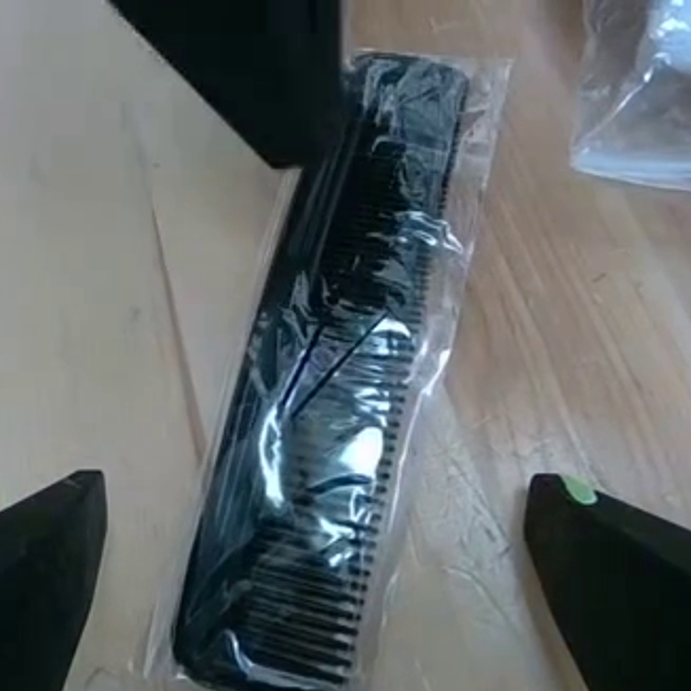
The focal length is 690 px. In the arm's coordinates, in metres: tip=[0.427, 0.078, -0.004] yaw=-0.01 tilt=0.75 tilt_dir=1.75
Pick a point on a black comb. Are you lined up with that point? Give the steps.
Black comb: pixel (307, 455)
Where the gripper would land if it went straight down: (324, 509)
Error right in the image ≈ -0.003 m
Error up in the image ≈ 0.009 m
Image right, in the arm's axes = (cos(yaw), sin(yaw)) = (cos(-0.01), sin(-0.01)) = (1.000, -0.010)
Image up, in the arm's axes = (-sin(yaw), cos(yaw)) = (0.010, 1.000)
Move = error right × image right + error up × image up = -0.003 × (1.000, -0.010) + 0.009 × (0.010, 1.000) = (-0.003, 0.009) m
Target = tip + move = (0.427, 0.078) + (-0.003, 0.009) = (0.424, 0.087) m
Distance to move = √((-0.003)² + 0.009²) = 0.009 m
Lined up (within 0.02 m)? 0.009 < 0.02, so yes
